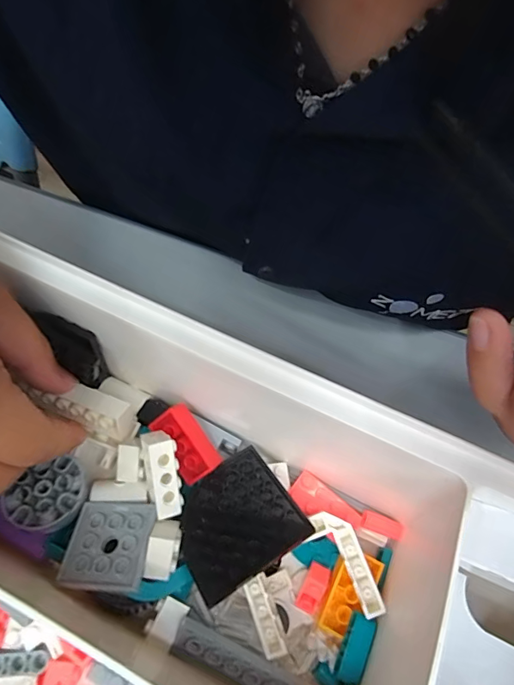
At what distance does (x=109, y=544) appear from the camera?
166 mm

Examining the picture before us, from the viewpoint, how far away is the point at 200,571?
0.157m

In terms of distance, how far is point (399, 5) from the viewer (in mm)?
148

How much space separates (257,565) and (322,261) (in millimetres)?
140

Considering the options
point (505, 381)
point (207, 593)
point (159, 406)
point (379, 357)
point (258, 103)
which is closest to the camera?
point (505, 381)

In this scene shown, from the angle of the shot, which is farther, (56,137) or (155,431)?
(56,137)

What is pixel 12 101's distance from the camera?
0.813 ft

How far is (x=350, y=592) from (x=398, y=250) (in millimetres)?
149

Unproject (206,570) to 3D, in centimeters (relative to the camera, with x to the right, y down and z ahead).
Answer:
(-1.9, 8.4, 15.6)

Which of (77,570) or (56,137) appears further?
(56,137)

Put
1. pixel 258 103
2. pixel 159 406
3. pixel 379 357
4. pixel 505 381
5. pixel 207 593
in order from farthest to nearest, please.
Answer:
pixel 379 357, pixel 159 406, pixel 258 103, pixel 207 593, pixel 505 381

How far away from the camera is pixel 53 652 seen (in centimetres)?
16.0

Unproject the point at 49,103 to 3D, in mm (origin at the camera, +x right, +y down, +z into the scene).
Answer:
(-113, -129, 230)

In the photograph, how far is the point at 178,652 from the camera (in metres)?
0.155

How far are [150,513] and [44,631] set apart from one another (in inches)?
2.26

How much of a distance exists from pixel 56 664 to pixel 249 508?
90 millimetres

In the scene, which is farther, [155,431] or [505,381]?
[155,431]

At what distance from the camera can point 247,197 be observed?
7.95 inches

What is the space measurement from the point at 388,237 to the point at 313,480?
0.382 ft

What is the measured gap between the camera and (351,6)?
0.502 feet

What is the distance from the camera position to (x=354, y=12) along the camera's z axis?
0.154m

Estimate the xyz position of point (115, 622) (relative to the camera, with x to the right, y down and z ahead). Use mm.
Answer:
(-53, 105, 160)
